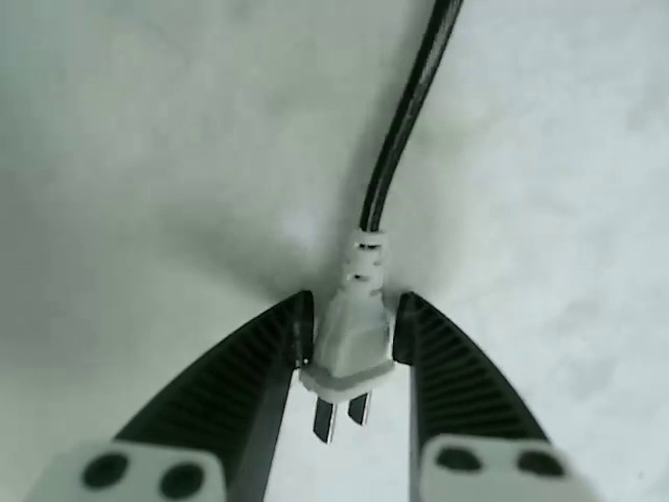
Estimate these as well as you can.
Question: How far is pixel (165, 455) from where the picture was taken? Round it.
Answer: 8cm.

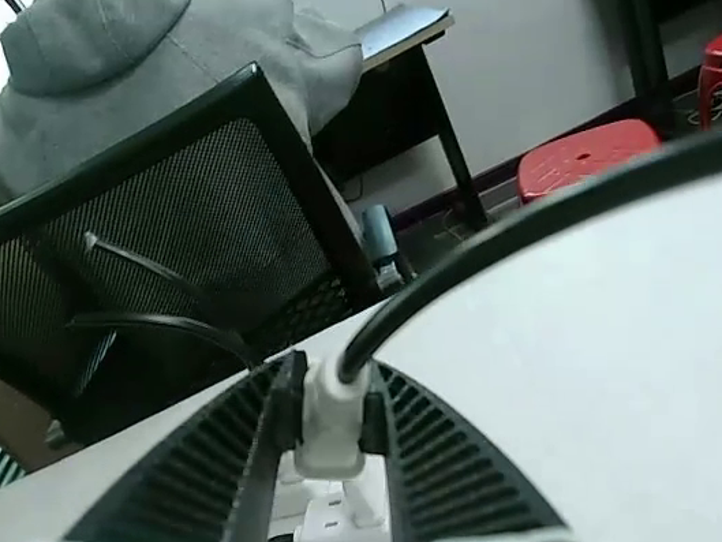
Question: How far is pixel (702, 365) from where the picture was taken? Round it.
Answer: 30cm.

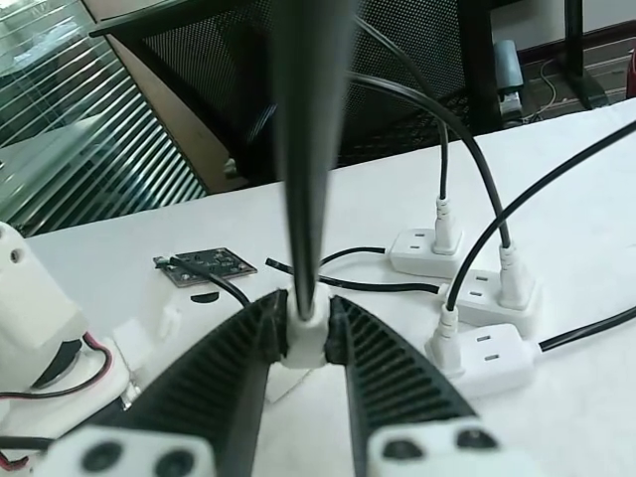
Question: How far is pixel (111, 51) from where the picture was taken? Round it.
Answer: 112cm.

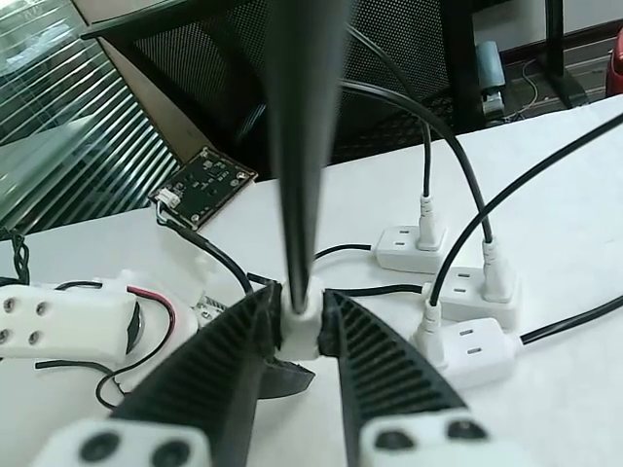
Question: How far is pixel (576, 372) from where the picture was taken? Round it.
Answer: 22cm.

